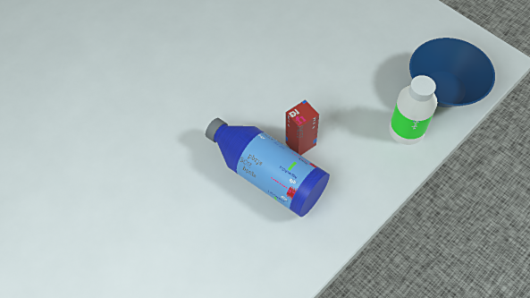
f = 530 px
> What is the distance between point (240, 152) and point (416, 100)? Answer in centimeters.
22
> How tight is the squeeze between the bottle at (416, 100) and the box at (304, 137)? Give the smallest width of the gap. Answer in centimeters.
10
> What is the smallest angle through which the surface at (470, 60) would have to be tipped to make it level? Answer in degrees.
59
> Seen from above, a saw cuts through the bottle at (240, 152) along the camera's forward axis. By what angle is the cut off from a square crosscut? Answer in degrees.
38
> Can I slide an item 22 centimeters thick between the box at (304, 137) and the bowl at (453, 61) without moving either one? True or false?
False.
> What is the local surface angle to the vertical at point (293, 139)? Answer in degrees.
0
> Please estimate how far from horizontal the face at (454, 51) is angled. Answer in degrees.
59
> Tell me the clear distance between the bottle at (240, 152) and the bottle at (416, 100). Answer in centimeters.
12
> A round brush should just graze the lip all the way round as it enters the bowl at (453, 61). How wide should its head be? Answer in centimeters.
11
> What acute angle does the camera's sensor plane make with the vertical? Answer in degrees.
60
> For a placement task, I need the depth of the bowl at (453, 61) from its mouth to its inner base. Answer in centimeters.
4
